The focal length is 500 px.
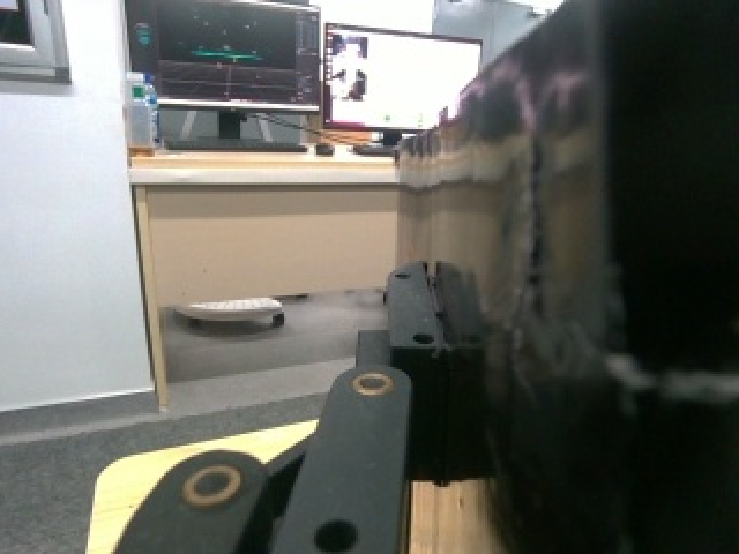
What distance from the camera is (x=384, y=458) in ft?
0.20

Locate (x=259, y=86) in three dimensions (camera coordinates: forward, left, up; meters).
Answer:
(1.718, 0.372, 0.649)

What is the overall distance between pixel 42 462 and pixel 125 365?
0.30 m

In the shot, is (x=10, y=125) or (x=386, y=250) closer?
(x=10, y=125)

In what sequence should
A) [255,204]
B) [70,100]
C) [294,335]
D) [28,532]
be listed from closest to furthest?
1. [28,532]
2. [70,100]
3. [255,204]
4. [294,335]

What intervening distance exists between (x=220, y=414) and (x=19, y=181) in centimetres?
79.9

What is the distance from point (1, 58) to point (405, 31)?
1199mm

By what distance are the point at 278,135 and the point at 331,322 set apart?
2.631 feet

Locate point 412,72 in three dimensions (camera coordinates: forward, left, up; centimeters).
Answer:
(181.7, -15.7, 74.5)

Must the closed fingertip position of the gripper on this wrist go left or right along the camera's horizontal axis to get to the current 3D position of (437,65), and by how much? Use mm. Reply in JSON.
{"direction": "right", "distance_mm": 238}

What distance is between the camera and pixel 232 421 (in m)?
1.47

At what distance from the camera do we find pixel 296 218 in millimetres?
1495

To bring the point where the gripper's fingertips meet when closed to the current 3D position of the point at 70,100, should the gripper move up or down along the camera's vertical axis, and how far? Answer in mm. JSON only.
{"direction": "up", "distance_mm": 424}

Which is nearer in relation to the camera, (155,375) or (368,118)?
(155,375)

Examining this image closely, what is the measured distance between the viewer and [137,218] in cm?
133.3

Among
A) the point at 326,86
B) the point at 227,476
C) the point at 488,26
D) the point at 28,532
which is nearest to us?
the point at 227,476

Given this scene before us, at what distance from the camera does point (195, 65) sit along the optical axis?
5.349ft

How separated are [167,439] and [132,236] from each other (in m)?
0.56

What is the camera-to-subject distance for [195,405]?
5.041 feet

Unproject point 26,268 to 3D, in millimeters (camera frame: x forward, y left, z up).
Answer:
(1287, 863, 20)

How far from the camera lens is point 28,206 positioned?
1.24 metres

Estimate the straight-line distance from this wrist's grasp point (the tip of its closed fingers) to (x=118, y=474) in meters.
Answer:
0.41

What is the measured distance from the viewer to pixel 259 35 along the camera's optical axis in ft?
5.46

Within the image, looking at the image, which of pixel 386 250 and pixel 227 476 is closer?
pixel 227 476

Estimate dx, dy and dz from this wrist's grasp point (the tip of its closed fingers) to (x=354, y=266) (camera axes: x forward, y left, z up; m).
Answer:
(1.511, 0.061, 0.041)

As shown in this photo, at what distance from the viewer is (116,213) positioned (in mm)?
1314

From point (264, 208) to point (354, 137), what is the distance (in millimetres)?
586
